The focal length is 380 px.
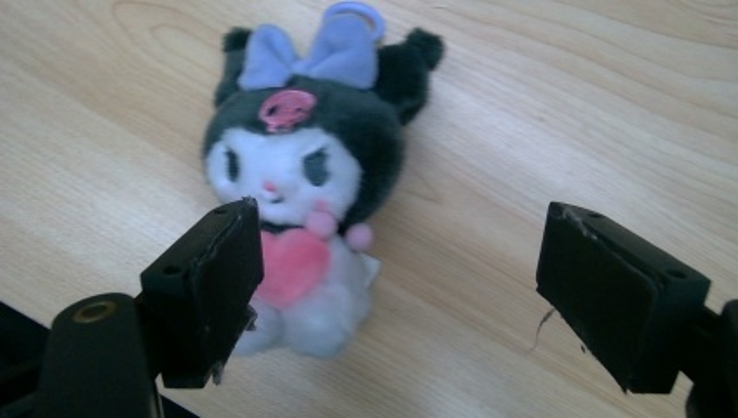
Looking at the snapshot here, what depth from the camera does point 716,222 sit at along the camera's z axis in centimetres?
16.9

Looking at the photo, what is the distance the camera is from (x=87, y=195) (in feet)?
0.552

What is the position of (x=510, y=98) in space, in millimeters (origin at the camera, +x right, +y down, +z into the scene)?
(65, -51, 172)

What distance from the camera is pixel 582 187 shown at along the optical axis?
0.557ft

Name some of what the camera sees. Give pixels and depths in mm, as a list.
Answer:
- plush keychain doll (300, 187): 122 mm

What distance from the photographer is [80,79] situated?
171 mm

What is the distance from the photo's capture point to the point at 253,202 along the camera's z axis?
0.309 ft

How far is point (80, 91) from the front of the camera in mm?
171

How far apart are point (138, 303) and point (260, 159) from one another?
6.5cm

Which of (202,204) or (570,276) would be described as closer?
(570,276)

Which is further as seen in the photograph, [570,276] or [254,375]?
[254,375]

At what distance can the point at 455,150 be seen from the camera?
0.170 m

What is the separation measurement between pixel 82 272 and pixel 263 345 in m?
0.103

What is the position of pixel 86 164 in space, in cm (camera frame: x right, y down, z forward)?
(-12.7, -2.1, 16.9)

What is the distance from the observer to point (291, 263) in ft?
0.385

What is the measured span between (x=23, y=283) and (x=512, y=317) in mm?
217

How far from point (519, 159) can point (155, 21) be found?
0.585 feet

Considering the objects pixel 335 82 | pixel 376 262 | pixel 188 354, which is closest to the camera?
pixel 188 354
